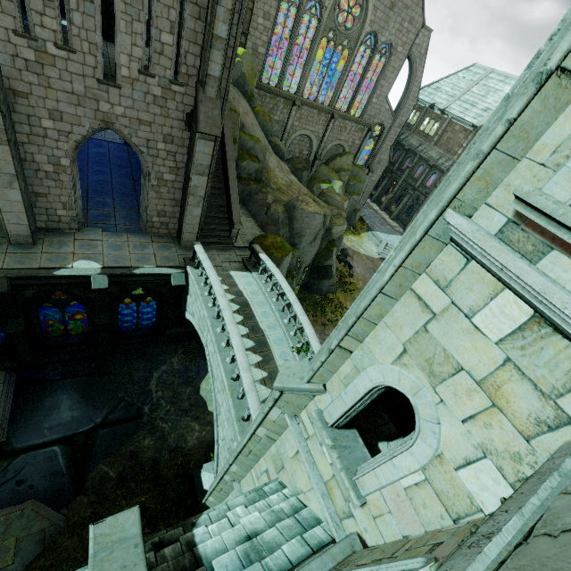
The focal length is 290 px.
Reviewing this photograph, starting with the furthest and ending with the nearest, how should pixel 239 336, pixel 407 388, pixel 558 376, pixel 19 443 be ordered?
pixel 19 443, pixel 239 336, pixel 407 388, pixel 558 376

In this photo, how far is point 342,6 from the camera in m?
34.2

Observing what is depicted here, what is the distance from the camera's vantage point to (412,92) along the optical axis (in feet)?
107

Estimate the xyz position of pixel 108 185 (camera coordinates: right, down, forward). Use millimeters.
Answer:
(-10468, -5933, 16875)

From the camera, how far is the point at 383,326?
391 cm

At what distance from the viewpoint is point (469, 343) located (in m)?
2.97

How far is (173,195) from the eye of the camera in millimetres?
14008

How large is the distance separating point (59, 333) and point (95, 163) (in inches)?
420

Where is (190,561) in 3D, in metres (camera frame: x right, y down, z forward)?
(-1.55, 4.51, 4.66)

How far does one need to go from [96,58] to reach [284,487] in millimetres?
14010

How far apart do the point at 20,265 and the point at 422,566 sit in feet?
48.3

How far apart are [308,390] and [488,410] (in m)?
2.84

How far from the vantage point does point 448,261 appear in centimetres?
312

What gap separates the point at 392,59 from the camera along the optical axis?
29.2 metres

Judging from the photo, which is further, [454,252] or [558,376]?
[454,252]

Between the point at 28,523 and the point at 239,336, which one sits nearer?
the point at 239,336

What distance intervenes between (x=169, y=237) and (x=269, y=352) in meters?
8.54

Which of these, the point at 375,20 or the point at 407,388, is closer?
the point at 407,388

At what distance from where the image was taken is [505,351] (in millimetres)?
2709

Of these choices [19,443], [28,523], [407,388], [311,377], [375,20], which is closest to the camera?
[407,388]

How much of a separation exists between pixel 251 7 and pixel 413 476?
1206 inches

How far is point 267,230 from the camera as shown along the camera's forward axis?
18.9 meters

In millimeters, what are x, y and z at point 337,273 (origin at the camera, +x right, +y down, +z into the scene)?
(5170, -1193, 28281)
